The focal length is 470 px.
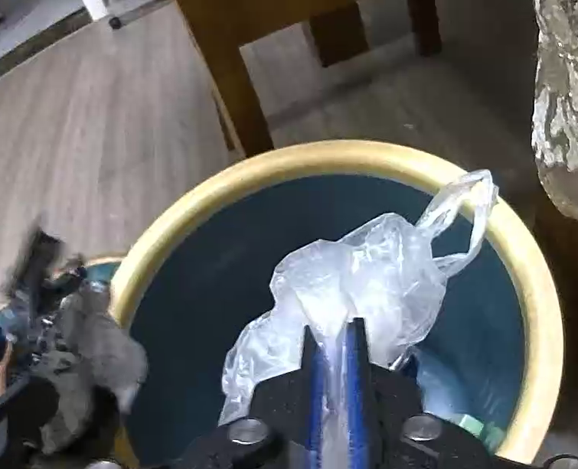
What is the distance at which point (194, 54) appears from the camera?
999 millimetres

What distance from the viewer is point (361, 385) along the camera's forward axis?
0.311 feet

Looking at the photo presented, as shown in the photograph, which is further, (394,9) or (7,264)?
(394,9)

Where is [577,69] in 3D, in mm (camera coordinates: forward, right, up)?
(136, 100, 58)

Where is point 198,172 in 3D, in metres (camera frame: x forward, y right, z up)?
(0.747, -0.146, 0.099)

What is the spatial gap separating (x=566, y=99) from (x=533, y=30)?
0.75m

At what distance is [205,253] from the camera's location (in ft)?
1.06

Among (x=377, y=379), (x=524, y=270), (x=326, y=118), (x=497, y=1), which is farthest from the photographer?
(x=497, y=1)

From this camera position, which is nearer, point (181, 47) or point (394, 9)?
point (394, 9)

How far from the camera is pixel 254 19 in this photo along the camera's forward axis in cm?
28.2

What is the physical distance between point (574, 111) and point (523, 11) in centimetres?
82.2

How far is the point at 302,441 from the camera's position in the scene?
82 millimetres

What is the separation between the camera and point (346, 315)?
0.426 feet

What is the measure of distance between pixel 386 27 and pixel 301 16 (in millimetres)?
616

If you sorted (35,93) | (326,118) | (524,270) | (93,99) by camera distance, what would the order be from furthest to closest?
(35,93), (93,99), (326,118), (524,270)

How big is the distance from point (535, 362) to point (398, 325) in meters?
0.11

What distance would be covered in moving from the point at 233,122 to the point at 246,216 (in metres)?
0.07

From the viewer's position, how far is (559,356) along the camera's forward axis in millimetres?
183

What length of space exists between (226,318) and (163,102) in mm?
677

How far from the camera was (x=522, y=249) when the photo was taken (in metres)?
0.22

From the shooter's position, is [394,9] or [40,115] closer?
[394,9]

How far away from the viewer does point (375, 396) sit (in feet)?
0.30

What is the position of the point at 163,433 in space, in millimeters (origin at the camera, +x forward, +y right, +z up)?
(276, -82, -127)
